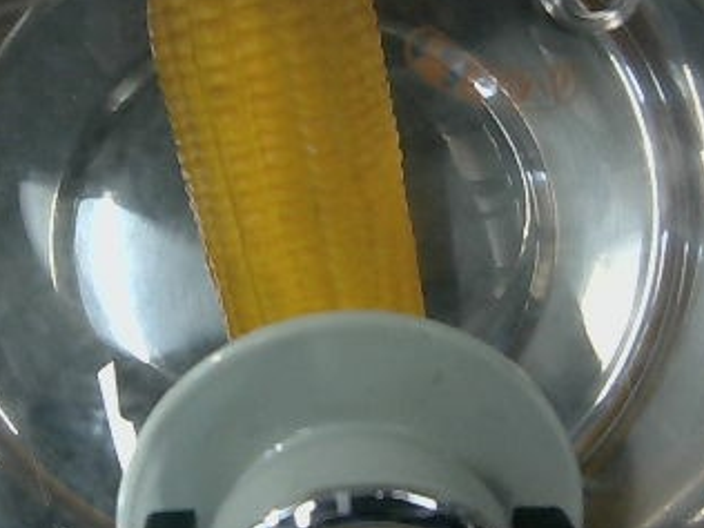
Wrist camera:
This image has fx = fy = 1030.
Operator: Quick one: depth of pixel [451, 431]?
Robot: Judging by eye, pixel [451, 431] is 159 millimeters from the camera.
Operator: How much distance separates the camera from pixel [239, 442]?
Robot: The z-distance from the camera to pixel [239, 442] is 157 millimeters.
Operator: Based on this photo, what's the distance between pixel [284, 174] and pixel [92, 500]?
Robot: The distance separating pixel [284, 174] and pixel [92, 500] is roughly 120 millimeters.
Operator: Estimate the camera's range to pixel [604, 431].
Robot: In this image, the depth of pixel [604, 431] is roughly 287 millimeters.
